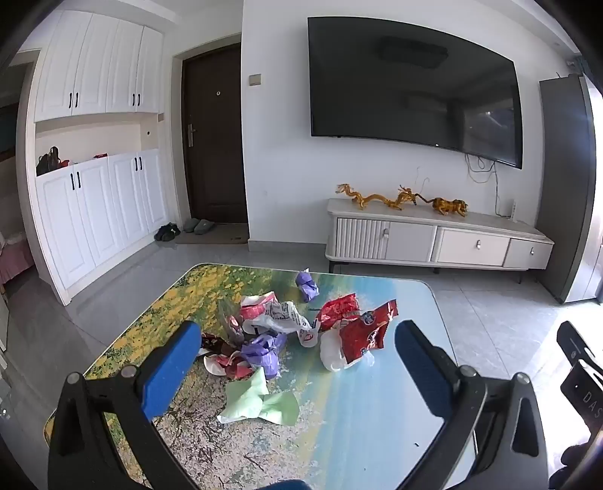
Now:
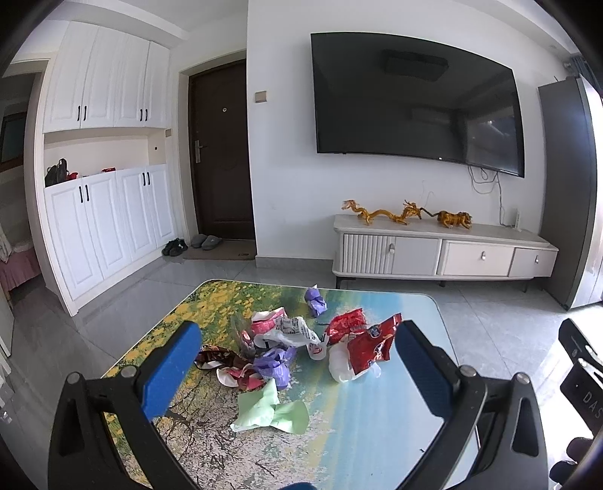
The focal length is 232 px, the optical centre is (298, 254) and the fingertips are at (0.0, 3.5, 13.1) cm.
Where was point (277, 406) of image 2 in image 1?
[266, 397]
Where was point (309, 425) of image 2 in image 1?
[300, 416]
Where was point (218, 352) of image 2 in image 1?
[206, 338]
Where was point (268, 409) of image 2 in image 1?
[256, 400]
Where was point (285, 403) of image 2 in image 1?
[274, 393]
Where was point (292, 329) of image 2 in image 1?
[282, 315]
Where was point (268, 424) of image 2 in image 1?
[257, 416]
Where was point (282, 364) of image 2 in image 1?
[270, 351]
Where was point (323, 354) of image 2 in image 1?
[315, 341]
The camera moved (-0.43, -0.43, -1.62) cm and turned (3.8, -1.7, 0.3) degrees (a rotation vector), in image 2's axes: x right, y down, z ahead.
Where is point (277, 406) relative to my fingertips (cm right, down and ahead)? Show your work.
Match in image 1: (266, 397)
Lens distortion: too large to triangulate
Estimated depth ~ 24.8 cm
Right of the camera ~ -2.6 cm
Down from the camera ~ 19.5 cm
From the fingertips = (right, down, depth) - fingertips = (-2.6, 19.5, 24.8) - (0.0, 3.5, 13.1) = (-2.6, 16.0, 11.7) cm
Between the fingers? no
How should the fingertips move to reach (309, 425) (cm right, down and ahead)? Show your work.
Match in image 1: (300, 416)
Lens distortion: too large to triangulate
Estimated depth ~ 22.8 cm
Right of the camera ~ 1.5 cm
Down from the camera ~ 21.1 cm
From the fingertips = (right, down, depth) - fingertips = (1.5, 21.1, 22.8) - (0.0, 3.5, 13.1) = (1.5, 17.6, 9.7) cm
Between the fingers? no
